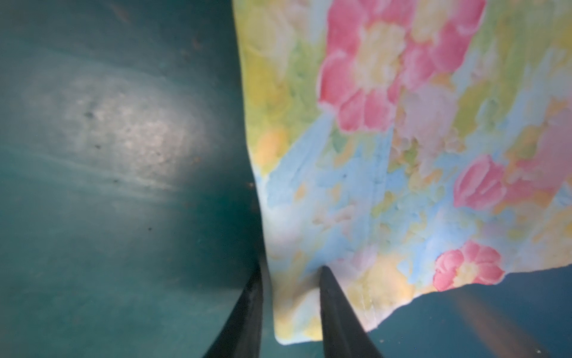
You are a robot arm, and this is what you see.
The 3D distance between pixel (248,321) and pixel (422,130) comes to 10 cm.
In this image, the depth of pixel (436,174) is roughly 9 cm.
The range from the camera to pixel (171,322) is 10 cm.
